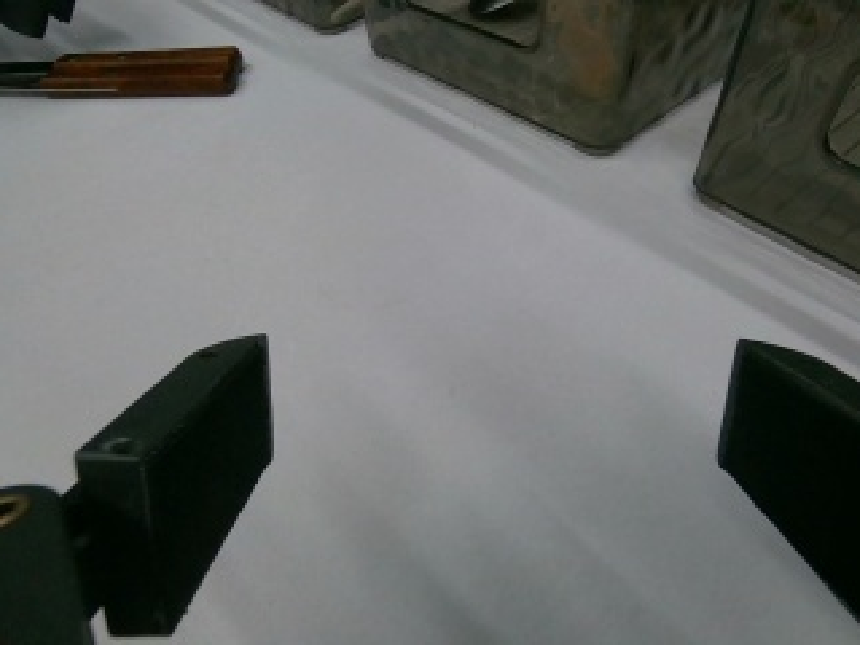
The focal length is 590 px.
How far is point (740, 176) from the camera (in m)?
0.18
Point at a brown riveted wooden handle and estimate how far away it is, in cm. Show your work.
Position in the image: (162, 73)
Edge pixels: (44, 79), (237, 70)
Span in pixels = √((237 − 44)² + (79 − 70)²) = 193 px
Physical span ≈ 9.9 cm
Distance from the camera = focal length × physical span ÷ span in pixels = 590 × 9.9 ÷ 193 = 30.3 cm
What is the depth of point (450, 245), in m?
0.20
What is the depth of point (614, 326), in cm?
16.6
